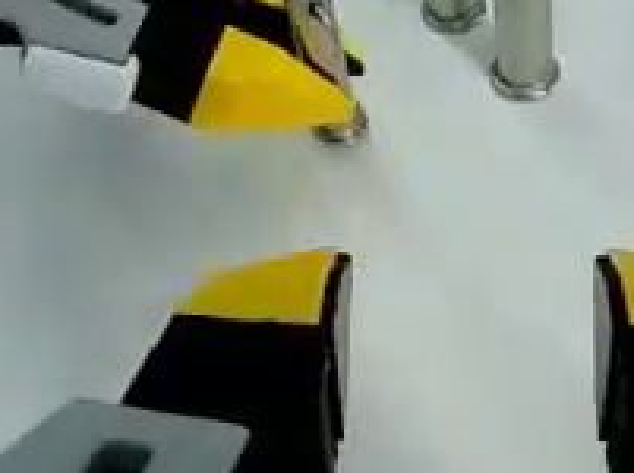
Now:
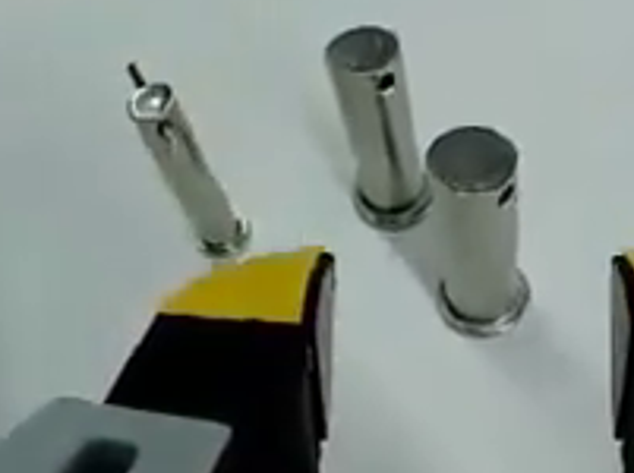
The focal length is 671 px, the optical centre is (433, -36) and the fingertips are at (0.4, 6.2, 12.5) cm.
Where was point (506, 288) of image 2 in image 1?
[543, 61]
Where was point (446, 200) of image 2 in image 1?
out of view
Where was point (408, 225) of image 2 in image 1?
[464, 29]
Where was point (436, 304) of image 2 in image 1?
[489, 79]
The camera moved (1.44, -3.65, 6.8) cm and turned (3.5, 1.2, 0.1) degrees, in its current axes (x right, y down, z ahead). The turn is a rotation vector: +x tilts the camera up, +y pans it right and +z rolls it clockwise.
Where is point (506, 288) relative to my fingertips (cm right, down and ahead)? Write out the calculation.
In image 1: (543, 61)
Lens distortion: too large to triangulate
Depth by eye ≈ 15.3 cm
Right of the camera ≈ 1.8 cm
Down from the camera ≈ 8.1 cm
Offset = (right, down, depth) − fingertips = (1.8, 8.1, 15.3) − (0.4, 6.2, 12.5) = (1.4, 1.9, 2.8) cm
Between the fingers? no
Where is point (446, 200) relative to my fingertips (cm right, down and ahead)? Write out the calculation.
In image 1: out of view, so can't triangulate
Depth by eye ≈ 13.4 cm
Right of the camera ≈ 0.3 cm
Down from the camera ≈ 4.9 cm
Offset = (right, down, depth) − fingertips = (0.3, 4.9, 13.4) − (0.4, 6.2, 12.5) = (-0.1, -1.3, 0.9) cm
Between the fingers? maybe
